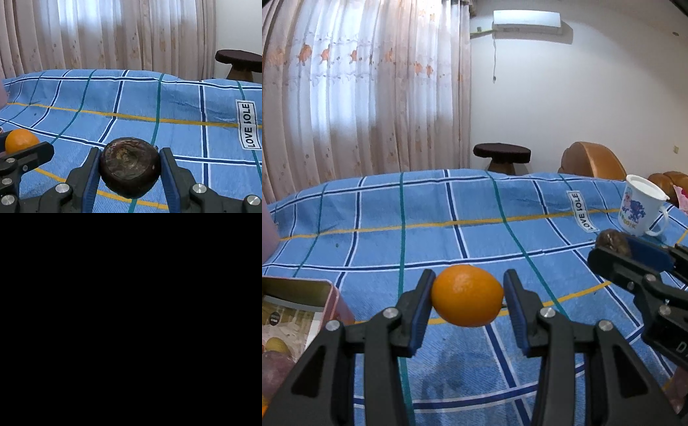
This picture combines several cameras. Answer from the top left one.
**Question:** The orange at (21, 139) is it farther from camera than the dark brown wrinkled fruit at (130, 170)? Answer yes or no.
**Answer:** Yes.

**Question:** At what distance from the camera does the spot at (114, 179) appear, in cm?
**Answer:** 10.2 cm or so.

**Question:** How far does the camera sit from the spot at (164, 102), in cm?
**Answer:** 32.0 cm.

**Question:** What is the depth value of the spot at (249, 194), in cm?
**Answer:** Roughly 16.2 cm from the viewpoint.

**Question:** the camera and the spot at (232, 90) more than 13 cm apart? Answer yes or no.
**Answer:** Yes.

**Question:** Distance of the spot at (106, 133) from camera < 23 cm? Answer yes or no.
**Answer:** No.

